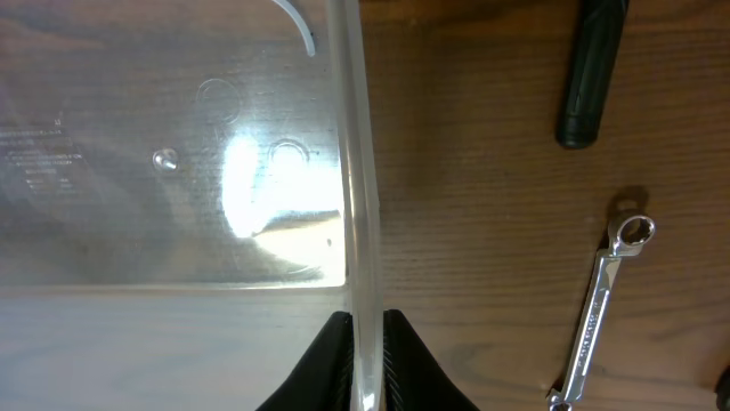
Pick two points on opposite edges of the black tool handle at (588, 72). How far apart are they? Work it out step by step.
True size ≈ 1.6 cm
Edges: (571, 69), (611, 77)
Apparent size = √((611 - 571)² + (77 - 69)²) = 41 px
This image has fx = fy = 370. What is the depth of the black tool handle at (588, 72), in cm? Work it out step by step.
Depth = focal length × true size / apparent size = 370 × 1.6 / 41 = 14.4 cm
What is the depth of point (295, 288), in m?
0.218
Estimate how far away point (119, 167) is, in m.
0.183
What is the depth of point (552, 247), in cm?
19.9
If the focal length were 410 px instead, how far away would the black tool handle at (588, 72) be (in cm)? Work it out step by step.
Depth = focal length × true size / apparent size = 410 × 1.6 / 41 = 16.0 cm
